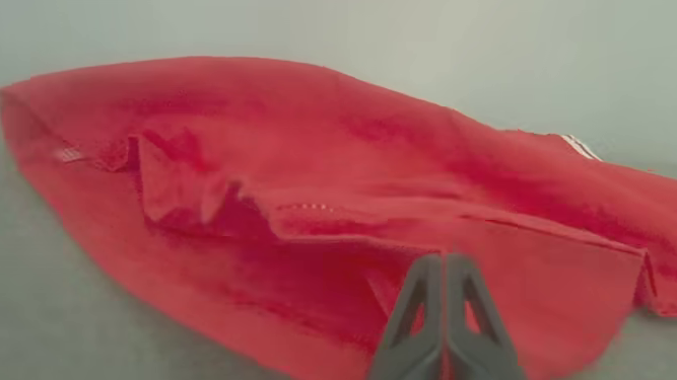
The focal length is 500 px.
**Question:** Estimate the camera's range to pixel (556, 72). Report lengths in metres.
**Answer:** 0.570 meters

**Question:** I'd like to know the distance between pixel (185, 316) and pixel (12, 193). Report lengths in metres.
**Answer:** 0.103 meters

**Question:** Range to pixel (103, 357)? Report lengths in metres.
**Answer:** 0.176 meters

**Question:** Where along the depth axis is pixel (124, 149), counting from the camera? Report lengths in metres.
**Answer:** 0.245 meters

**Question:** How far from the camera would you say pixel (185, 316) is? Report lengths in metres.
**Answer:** 0.193 meters

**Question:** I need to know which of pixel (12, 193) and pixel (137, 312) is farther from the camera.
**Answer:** pixel (12, 193)

